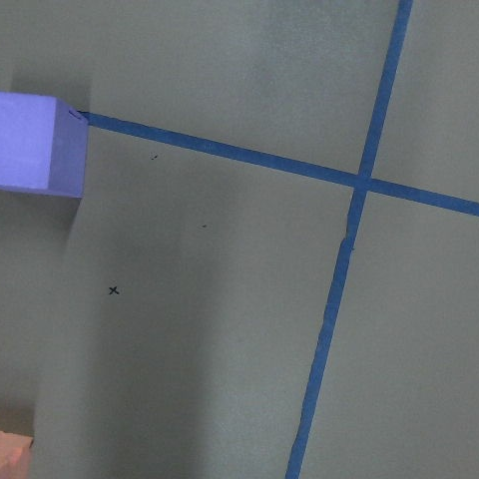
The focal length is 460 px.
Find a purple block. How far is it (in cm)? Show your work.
Location: (23, 142)
Edges: (19, 190), (28, 94)
Size in the image = sqrt((28 - 19)**2 + (190 - 94)**2) = 96 px
True size ~ 6.2 cm
Depth = focal length * true size / size in the image = 460 * 6.2 / 96 = 29.7 cm
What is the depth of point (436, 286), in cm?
35.3
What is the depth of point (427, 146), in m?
0.353
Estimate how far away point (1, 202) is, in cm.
35.4
